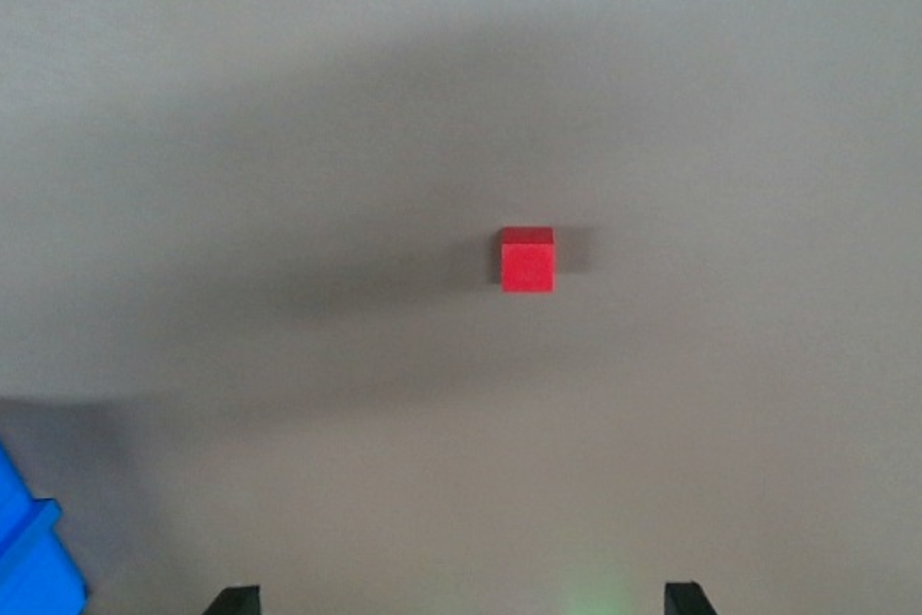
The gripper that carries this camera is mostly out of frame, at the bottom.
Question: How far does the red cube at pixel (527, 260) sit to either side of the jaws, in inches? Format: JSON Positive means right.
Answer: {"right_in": 1.0}

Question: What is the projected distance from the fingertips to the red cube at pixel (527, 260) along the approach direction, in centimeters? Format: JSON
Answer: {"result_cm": 30.7}

